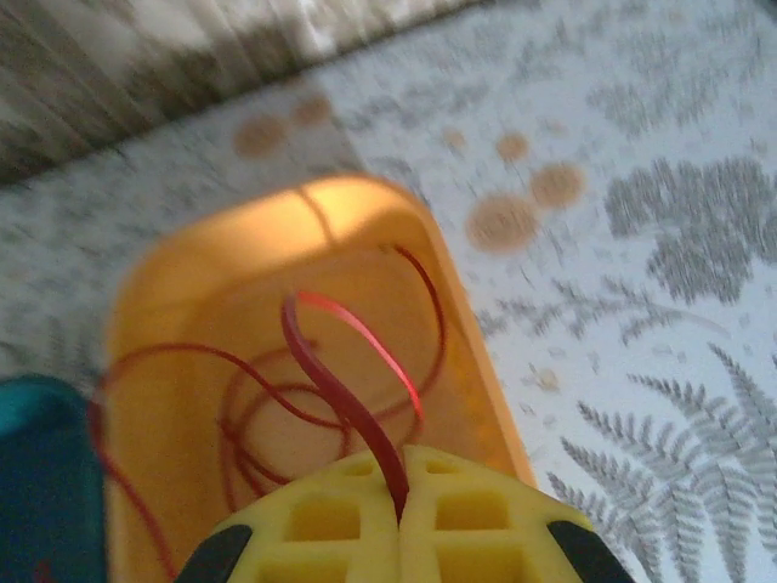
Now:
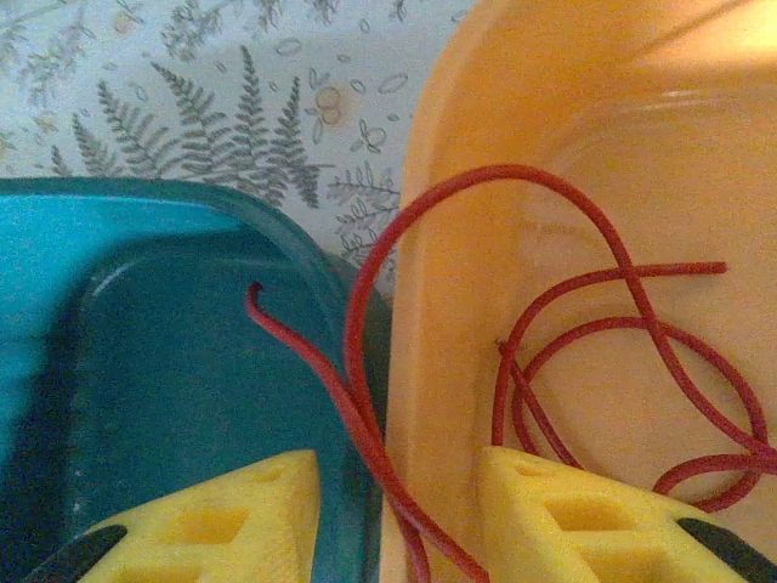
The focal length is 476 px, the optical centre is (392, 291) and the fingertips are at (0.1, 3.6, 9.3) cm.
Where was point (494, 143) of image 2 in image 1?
[151, 334]
